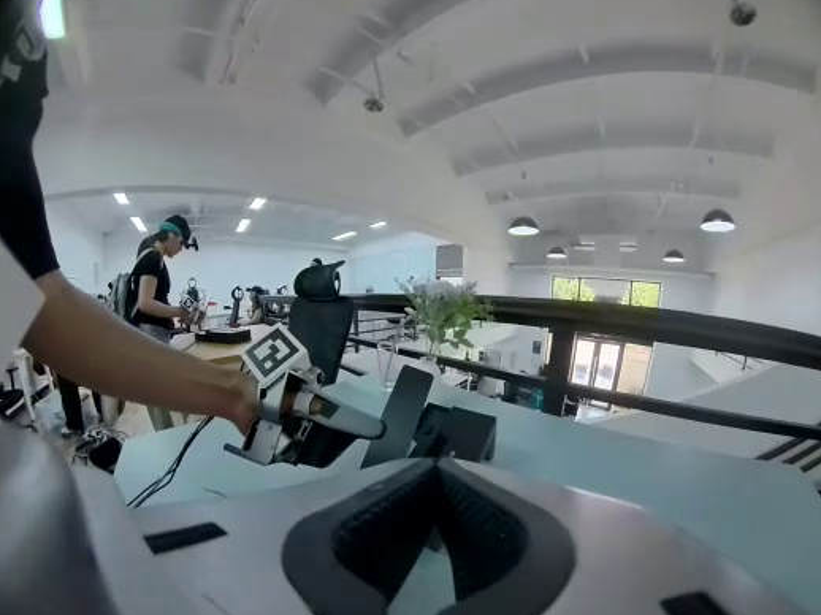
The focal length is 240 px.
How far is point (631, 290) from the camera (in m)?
5.590
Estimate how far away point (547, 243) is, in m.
5.811
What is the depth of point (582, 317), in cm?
53.4
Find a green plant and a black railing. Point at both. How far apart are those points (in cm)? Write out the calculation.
Green plant: at (444, 308), depth ≈ 51.9 cm
Black railing: at (563, 319), depth ≈ 56.9 cm
Gap across the image ≈ 30.5 cm
Depth gap = 56.9 - 51.9 = 5.0 cm
Total distance = √(gap across the image² + depth gap²) = √(30.5² + 5.0²) = 30.9 cm
